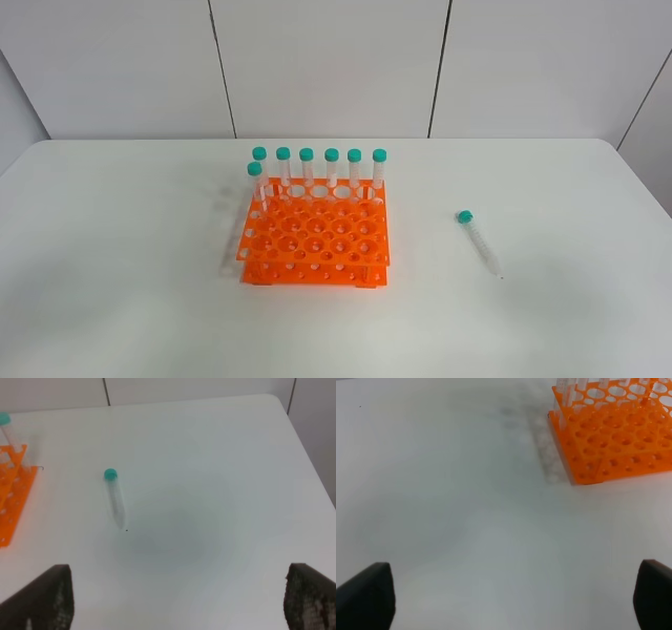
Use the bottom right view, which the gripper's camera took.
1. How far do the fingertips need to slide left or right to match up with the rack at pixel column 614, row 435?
It's 151 mm right.
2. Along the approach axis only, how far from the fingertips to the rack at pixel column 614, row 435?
It's 267 mm.
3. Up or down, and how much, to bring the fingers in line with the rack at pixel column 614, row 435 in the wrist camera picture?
Around 23 mm up, I think.
